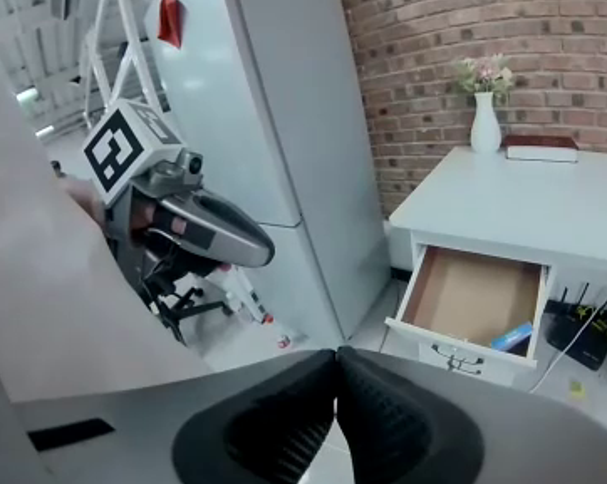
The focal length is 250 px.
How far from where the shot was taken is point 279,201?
79.1cm

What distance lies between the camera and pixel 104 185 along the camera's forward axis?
0.198m

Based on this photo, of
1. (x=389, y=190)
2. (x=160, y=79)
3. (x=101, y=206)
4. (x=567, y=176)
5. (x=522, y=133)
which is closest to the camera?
(x=101, y=206)

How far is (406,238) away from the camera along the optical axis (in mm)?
1321

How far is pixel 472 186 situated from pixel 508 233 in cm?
23.8

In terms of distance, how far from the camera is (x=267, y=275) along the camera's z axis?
3.865 feet

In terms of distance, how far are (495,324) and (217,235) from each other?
2.166ft

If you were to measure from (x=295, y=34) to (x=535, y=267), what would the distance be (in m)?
0.995

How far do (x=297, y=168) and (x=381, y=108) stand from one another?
57.1cm

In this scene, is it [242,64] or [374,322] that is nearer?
[242,64]

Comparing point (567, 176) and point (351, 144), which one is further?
point (351, 144)

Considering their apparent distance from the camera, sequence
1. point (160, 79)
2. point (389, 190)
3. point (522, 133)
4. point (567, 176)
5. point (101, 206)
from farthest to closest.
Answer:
point (389, 190) > point (160, 79) > point (522, 133) > point (567, 176) > point (101, 206)

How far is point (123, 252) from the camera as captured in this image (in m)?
0.237

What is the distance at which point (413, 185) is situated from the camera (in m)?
1.135

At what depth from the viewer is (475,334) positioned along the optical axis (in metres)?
0.537

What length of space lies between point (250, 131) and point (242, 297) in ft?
3.321

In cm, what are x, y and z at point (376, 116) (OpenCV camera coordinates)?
(33.2, -58.4, 105.8)

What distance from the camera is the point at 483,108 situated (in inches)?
26.40

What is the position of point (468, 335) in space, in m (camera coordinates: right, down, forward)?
(0.408, 0.245, 0.545)

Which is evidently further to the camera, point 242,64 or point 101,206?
point 242,64

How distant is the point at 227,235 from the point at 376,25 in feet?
3.671

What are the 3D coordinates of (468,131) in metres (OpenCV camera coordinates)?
(0.653, -0.437, 0.826)

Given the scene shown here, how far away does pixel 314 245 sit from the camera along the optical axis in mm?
915
